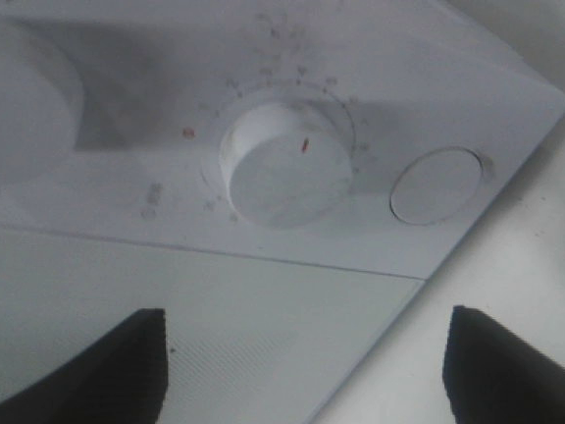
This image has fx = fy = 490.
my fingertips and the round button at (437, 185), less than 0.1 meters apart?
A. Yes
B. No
A
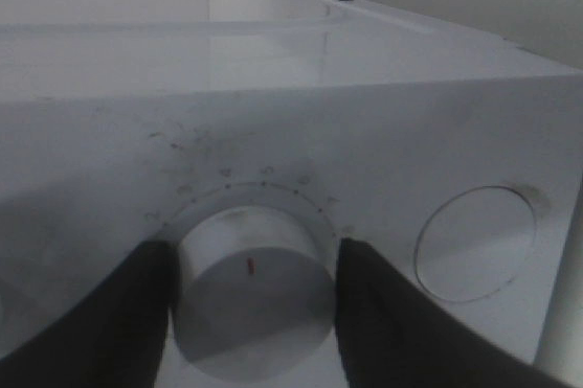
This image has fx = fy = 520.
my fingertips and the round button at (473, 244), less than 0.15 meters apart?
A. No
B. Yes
B
